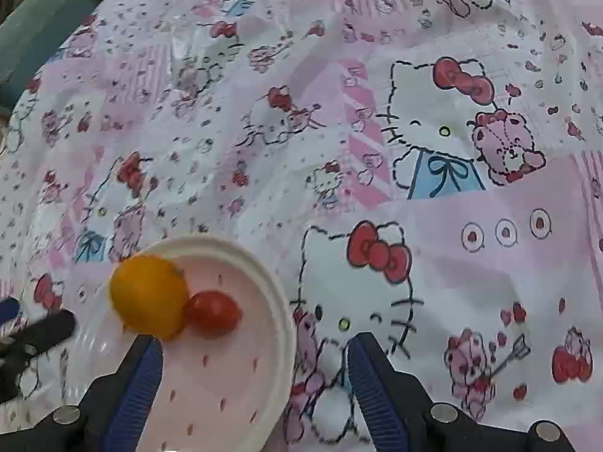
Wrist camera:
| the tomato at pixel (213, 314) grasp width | 3.6 centimeters |
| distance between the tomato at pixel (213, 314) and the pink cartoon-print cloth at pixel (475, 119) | 22.8 centimeters |
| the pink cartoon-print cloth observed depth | 22.1 centimeters |
